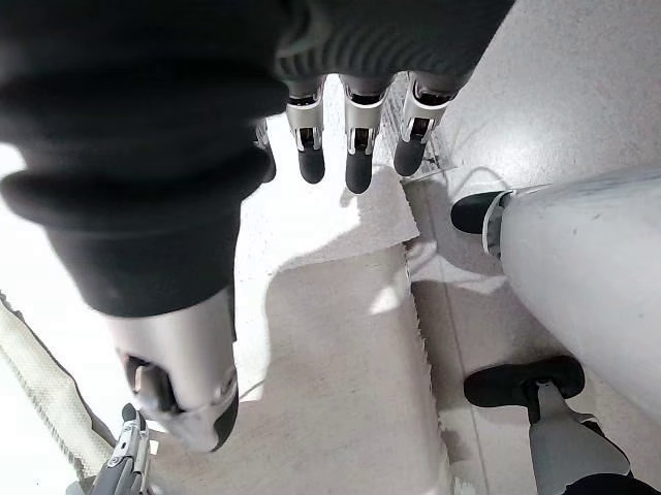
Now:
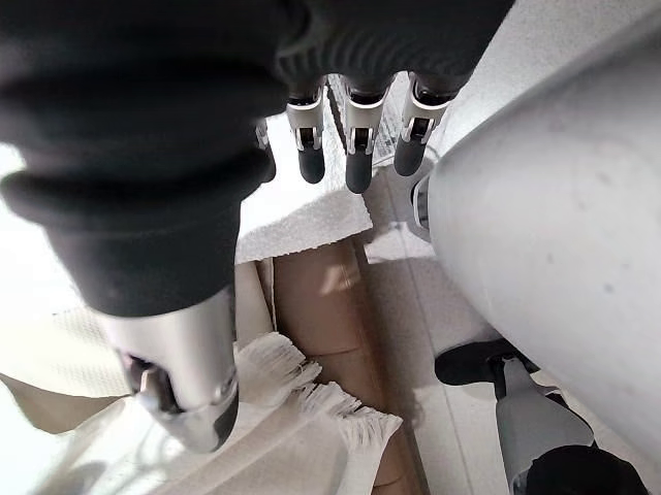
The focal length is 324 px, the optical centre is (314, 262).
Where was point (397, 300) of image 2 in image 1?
[428, 316]
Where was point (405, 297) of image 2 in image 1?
[437, 313]
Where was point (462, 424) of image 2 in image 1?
[488, 448]
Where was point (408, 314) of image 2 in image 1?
[439, 330]
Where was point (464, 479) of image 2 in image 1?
out of view
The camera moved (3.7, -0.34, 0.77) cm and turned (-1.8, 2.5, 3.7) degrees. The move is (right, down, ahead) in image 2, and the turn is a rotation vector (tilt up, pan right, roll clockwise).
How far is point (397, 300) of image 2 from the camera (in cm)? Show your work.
Same point in image 1: (428, 316)
Lens distortion: small
Corrected for the turn = (428, 316) rotated by (1.8, -2.5, -3.7) degrees = (415, 298)
Shift in x = 415 - 397 = 18 px
Pixels from centre = 415 - 314 = 101 px
Depth = (focal length * move right - pixels from centre * move ahead) / shift = (324 * 3.7 - 101 * 0.77) / 18 = (1198.8 - 77.77) / 18 = 1121.03 / 18 = 62.3 cm
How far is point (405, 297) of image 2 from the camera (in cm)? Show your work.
Same point in image 1: (437, 313)
Lens distortion: small
Corrected for the turn = (437, 313) rotated by (1.8, -2.5, -3.7) degrees = (423, 294)
Shift in x = 423 - 405 = 18 px
Pixels from centre = 423 - 314 = 109 px
Depth = (focal length * move right - pixels from centre * move ahead) / shift = (324 * 3.7 - 109 * 0.77) / 18 = (1198.8 - 83.93) / 18 = 1114.87 / 18 = 61.9 cm
